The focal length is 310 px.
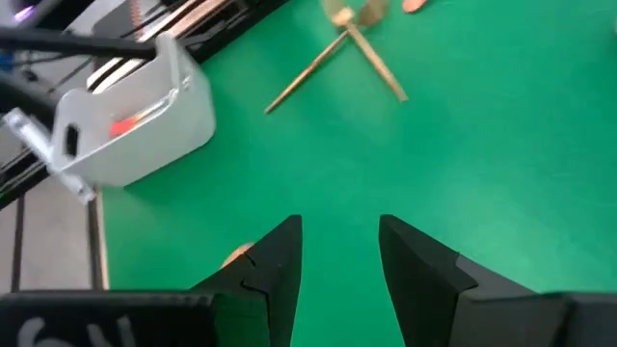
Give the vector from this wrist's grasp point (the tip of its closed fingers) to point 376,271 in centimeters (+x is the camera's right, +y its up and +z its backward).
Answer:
(4.4, -6.5, -16.2)

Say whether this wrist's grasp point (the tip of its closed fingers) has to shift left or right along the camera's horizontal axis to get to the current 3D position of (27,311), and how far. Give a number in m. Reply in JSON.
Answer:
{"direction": "left", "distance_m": 0.042}

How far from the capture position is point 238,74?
1.440 ft

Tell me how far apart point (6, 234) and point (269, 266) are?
2.146 ft

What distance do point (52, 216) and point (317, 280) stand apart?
0.446 meters

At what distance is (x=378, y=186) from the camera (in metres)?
0.300

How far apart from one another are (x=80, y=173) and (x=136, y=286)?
155 mm

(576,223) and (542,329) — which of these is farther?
(576,223)

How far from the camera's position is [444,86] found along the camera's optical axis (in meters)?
0.315

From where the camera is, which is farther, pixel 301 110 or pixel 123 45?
pixel 123 45

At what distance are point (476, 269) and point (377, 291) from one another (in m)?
0.213

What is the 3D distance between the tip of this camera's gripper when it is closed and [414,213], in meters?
0.188

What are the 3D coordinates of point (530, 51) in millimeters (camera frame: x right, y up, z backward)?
(207, 117, -295)

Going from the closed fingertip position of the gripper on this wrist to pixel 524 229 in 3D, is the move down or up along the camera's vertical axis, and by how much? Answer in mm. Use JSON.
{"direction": "down", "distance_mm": 25}

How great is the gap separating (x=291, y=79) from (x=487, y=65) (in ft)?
0.720

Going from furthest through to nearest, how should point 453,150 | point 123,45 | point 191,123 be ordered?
1. point 123,45
2. point 191,123
3. point 453,150

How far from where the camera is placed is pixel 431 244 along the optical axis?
0.081m

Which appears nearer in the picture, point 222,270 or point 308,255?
point 222,270

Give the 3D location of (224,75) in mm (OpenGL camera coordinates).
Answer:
(-129, 143, -452)

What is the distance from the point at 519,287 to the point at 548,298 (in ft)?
0.078

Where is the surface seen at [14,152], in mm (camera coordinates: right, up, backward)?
(-532, 39, -554)

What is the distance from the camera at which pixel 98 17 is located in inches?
28.56

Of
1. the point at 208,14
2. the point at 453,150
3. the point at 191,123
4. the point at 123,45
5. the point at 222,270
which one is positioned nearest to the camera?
the point at 222,270

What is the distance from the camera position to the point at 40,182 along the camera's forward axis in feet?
1.716

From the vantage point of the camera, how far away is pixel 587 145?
0.248 metres

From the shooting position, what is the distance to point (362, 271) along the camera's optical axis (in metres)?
0.275

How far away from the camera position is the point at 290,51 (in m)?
0.418
